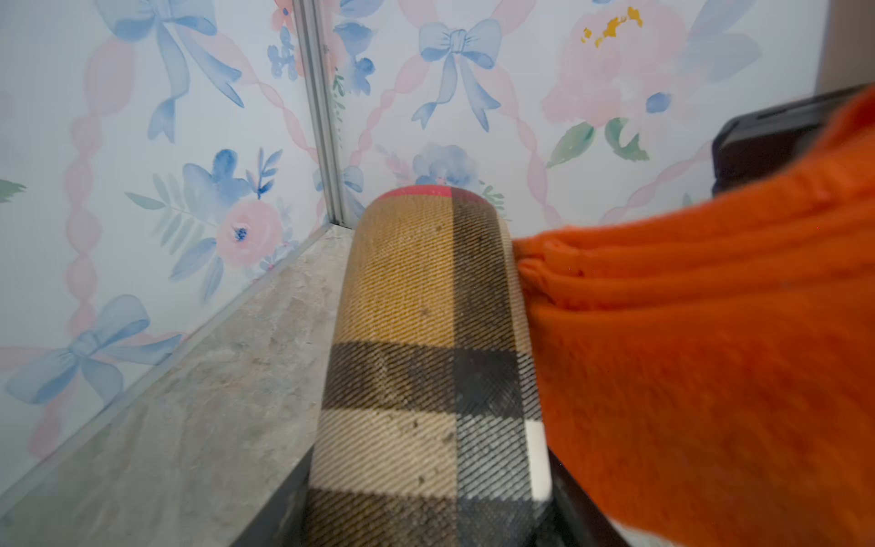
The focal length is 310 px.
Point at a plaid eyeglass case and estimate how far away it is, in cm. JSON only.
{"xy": [429, 470], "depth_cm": 6.8}
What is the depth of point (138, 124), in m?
0.390
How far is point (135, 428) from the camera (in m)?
0.395
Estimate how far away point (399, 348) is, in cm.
8.0
